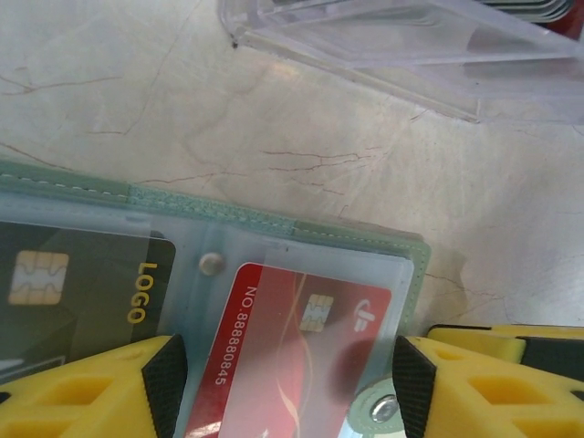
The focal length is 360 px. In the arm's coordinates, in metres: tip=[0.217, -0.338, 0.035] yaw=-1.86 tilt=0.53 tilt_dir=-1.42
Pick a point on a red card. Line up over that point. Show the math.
Red card: at (292, 347)
Where the gripper would land: (265, 329)
Gap right in the image ≈ 0.010 m
Gap up in the image ≈ -0.009 m
Image right, in the arm's axes = (cos(yaw), sin(yaw)) = (cos(-1.86), sin(-1.86)) = (-0.285, -0.958)
Image up, in the arm's axes = (-sin(yaw), cos(yaw)) = (0.958, -0.285)
Move = gap right × image right + gap up × image up = 0.010 × (-0.285, -0.958) + (-0.009) × (0.958, -0.285) = (-0.011, -0.007) m
New position = tip + move = (0.217, -0.338) + (-0.011, -0.007) = (0.206, -0.345) m
Length of the move = √((-0.011)² + (-0.007)²) = 0.013 m
Already lined up (within 0.02 m)? 0.013 < 0.02, so yes
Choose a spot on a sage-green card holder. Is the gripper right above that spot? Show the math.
Sage-green card holder: at (365, 239)
Where the gripper would land: (265, 329)
Gap right in the image ≈ 0.037 m
Gap up in the image ≈ 0.023 m
Image right, in the arm's axes = (cos(yaw), sin(yaw)) = (cos(-1.86), sin(-1.86)) = (-0.285, -0.958)
Image up, in the arm's axes = (-sin(yaw), cos(yaw)) = (0.958, -0.285)
Move = gap right × image right + gap up × image up = 0.037 × (-0.285, -0.958) + 0.023 × (0.958, -0.285) = (0.011, -0.042) m
New position = tip + move = (0.217, -0.338) + (0.011, -0.042) = (0.228, -0.380) m
Length of the move = √(0.011² + (-0.042)²) = 0.043 m
Lined up (within 0.02 m)? 0.043 ≥ 0.02, so no
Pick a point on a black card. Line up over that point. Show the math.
Black card: at (82, 292)
Where the gripper would land: (265, 329)
Gap right in the image ≈ -0.045 m
Gap up in the image ≈ 0.021 m
Image right, in the arm's axes = (cos(yaw), sin(yaw)) = (cos(-1.86), sin(-1.86)) = (-0.285, -0.958)
Image up, in the arm's axes = (-sin(yaw), cos(yaw)) = (0.958, -0.285)
Move = gap right × image right + gap up × image up = -0.045 × (-0.285, -0.958) + 0.021 × (0.958, -0.285) = (0.033, 0.037) m
New position = tip + move = (0.217, -0.338) + (0.033, 0.037) = (0.250, -0.301) m
Length of the move = √(0.033² + 0.037²) = 0.050 m
Already lined up (within 0.02 m)? 0.050 ≥ 0.02, so no
